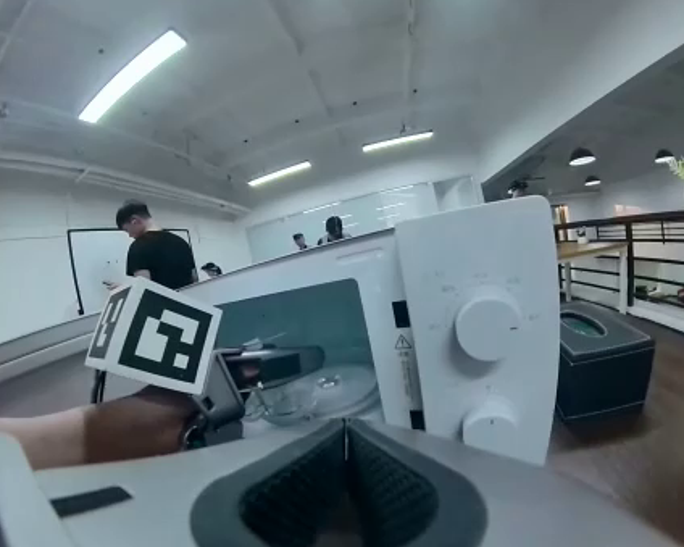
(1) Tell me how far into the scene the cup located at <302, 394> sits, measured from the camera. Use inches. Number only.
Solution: 12.5
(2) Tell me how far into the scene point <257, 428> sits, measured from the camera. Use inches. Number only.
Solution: 11.0
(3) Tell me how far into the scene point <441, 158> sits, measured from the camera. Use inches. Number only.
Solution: 192.4
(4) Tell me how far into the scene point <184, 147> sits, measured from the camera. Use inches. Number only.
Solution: 153.1
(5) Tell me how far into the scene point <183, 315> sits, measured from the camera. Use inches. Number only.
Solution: 5.8
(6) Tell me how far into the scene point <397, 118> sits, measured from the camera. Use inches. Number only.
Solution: 178.8
